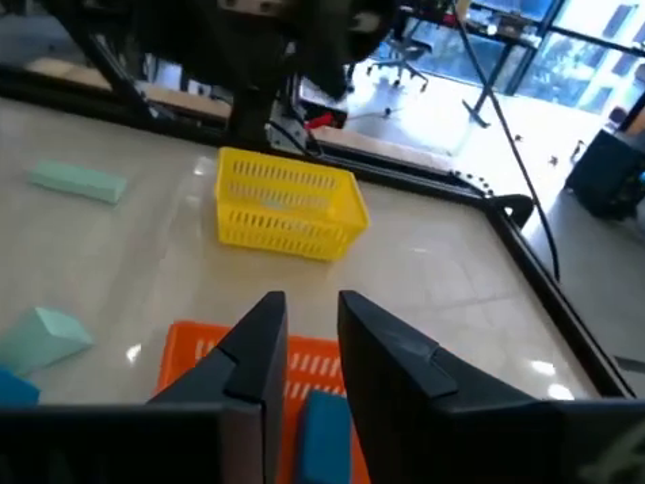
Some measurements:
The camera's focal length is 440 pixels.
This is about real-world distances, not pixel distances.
The segment joining the point at (76,141) and the point at (403,197) has a length of 42.6 centimetres.
The segment joining the point at (315,354) and the point at (617,233) has a length of 333.9 centimetres.
The segment joining the point at (115,190) and the point at (450,233) has a length of 40.2 centimetres.
The depth of the point at (87,113) is 55.1 centimetres.
The z-distance from the camera to the point at (617,233) is 303.1 centimetres.
Measured from the camera, the point at (115,190) is 42.5 centimetres away.
In camera coordinates, the point at (450,233) has a depth of 57.9 centimetres.
Between the point at (315,354) and the point at (76,141), the greater distance from the camera belongs to the point at (76,141).
